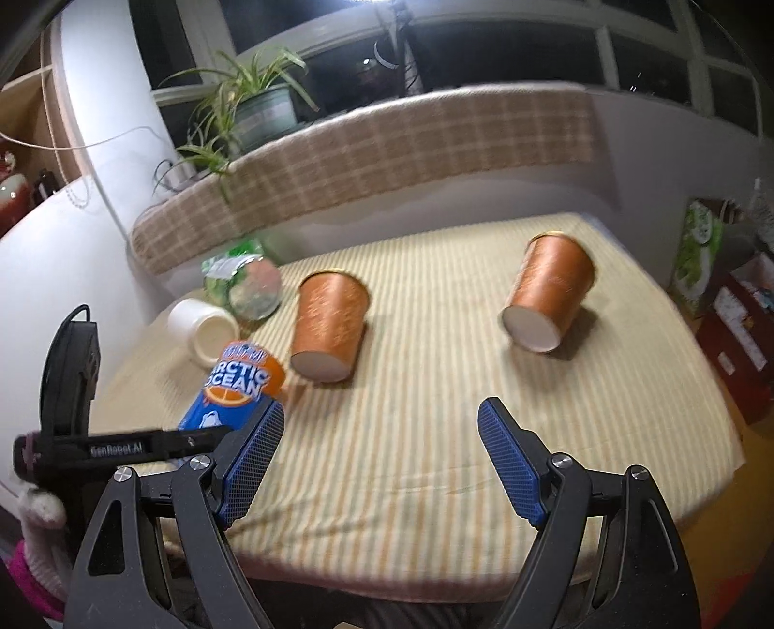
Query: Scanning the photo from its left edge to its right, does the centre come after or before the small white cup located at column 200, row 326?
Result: After
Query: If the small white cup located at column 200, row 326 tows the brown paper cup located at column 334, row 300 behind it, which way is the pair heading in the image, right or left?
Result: Left
